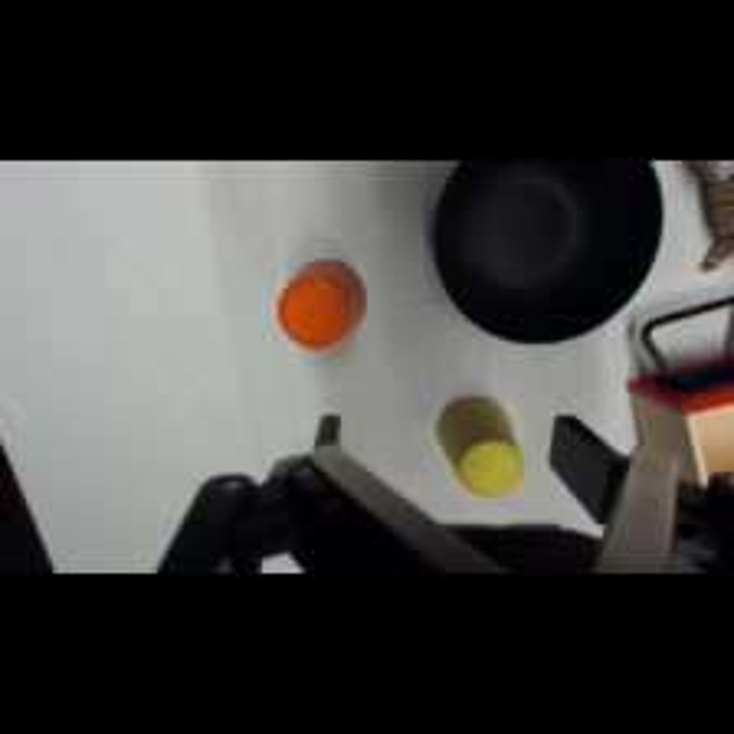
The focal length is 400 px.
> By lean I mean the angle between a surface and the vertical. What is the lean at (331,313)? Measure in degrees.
86
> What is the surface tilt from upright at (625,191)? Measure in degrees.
24
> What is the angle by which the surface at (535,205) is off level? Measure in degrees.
0
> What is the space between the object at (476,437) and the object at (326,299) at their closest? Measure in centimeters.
12.8
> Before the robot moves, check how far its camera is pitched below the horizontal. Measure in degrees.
73
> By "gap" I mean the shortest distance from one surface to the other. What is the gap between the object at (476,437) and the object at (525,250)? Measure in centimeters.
7.6
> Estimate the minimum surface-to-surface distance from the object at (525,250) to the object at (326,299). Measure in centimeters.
6.9
